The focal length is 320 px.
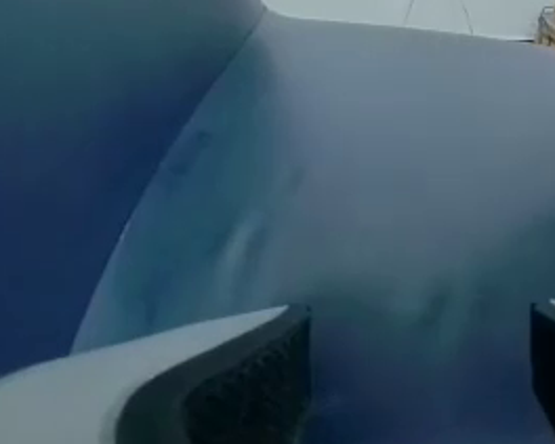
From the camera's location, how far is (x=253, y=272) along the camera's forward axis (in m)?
0.158

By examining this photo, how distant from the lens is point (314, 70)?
23.9 cm

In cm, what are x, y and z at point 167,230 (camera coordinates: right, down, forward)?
(-5.8, 0.5, 18.1)

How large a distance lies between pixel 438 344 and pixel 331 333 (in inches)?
1.76

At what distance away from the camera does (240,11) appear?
0.261m

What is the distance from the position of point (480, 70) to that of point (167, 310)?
282mm

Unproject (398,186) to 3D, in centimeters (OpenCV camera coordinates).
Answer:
(6.4, -1.8, 16.5)

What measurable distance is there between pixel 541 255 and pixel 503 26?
3.715 ft

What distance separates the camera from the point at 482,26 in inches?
30.58

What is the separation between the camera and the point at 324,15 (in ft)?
2.691

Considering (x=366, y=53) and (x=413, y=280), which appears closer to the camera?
(x=413, y=280)

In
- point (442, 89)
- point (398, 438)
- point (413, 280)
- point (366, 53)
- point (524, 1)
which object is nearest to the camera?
point (398, 438)

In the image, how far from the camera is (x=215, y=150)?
20.6 centimetres

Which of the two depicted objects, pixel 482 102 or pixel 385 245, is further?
pixel 482 102

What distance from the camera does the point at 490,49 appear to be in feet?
0.754

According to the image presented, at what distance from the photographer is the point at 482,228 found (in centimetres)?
13.9

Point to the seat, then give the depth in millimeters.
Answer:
(427, 190), 159 millimeters

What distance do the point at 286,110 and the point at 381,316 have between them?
14.8 cm
